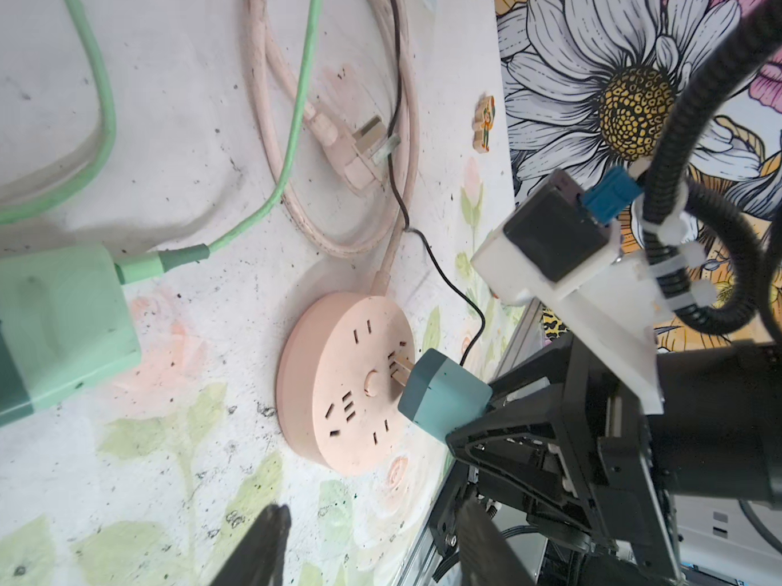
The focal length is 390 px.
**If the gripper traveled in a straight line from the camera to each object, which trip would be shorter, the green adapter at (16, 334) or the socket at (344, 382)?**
The green adapter.

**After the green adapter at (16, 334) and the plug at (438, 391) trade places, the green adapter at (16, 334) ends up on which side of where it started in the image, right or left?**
Right.

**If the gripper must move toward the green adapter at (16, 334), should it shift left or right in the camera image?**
Left.

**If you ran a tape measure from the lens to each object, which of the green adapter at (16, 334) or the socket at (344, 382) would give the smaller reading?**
The green adapter.

